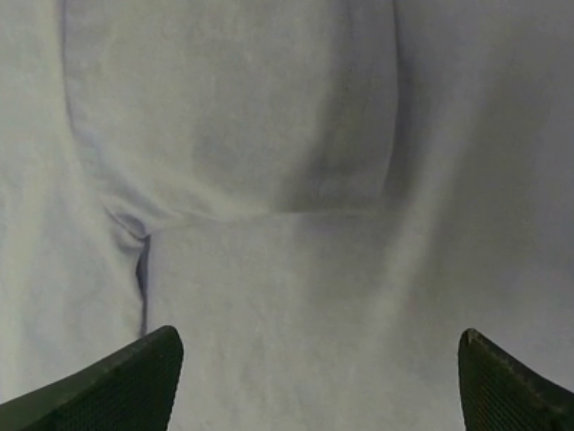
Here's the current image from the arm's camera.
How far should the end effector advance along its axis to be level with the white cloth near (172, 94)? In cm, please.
8.1
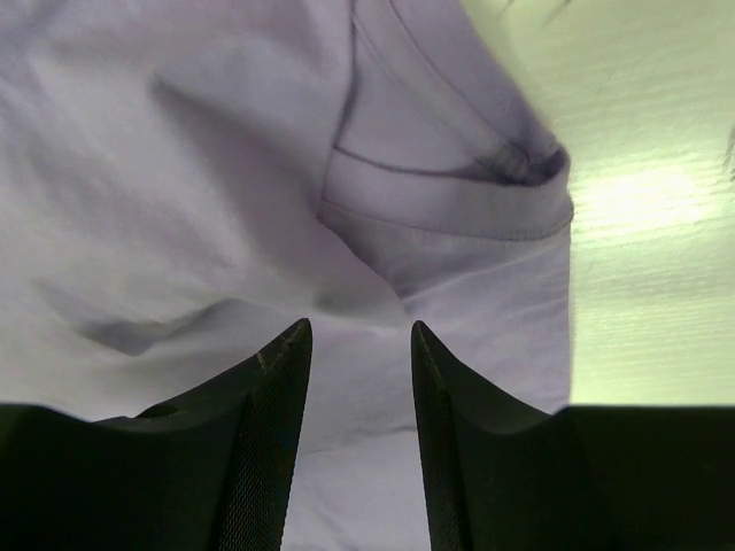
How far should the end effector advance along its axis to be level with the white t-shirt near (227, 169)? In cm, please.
3.6
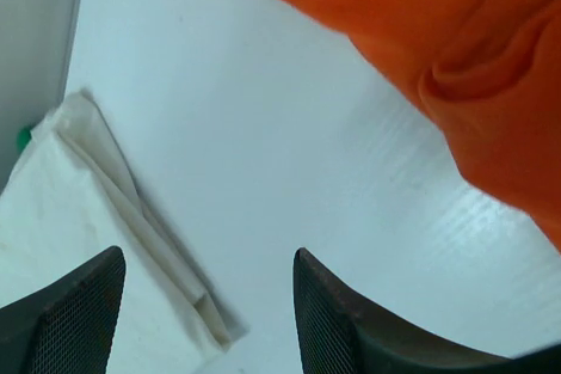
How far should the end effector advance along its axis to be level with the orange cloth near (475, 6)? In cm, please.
8.8
